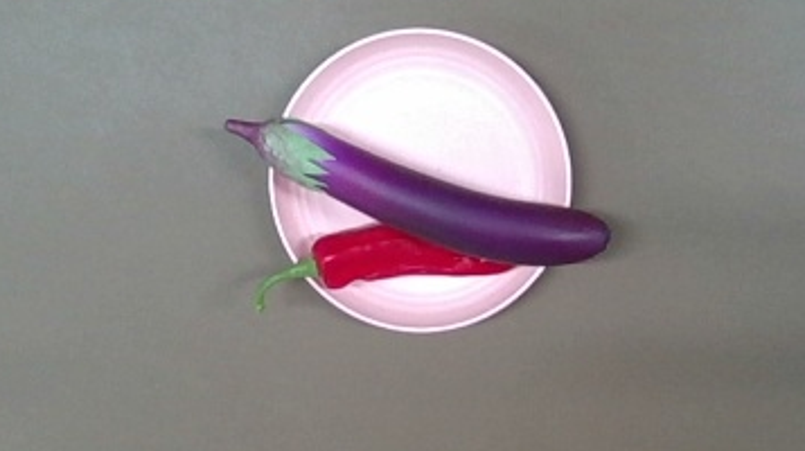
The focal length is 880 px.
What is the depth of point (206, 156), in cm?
60.2
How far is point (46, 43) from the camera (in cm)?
58.9
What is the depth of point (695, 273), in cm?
60.6
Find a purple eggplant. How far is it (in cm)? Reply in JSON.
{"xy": [522, 233], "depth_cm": 54.2}
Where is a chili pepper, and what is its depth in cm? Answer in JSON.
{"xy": [370, 251], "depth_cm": 56.8}
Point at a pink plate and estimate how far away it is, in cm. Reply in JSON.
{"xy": [427, 98], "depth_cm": 58.5}
